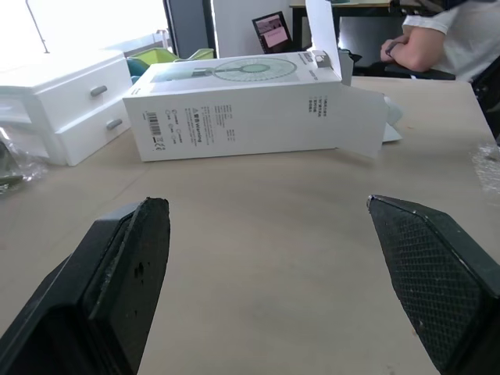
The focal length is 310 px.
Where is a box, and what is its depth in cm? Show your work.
Location: (285, 101)
Opposite edges: (124, 101), (383, 97)
Size in the image = √((383 − 124)² + (101 − 97)²) = 259 px
Actual size ≈ 28.4 cm
Distance from the camera = focal length × actual size / size in the image = 310 × 28.4 / 259 = 34.0 cm
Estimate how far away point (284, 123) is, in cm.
36.5
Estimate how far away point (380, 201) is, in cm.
9.5
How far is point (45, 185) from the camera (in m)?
0.36
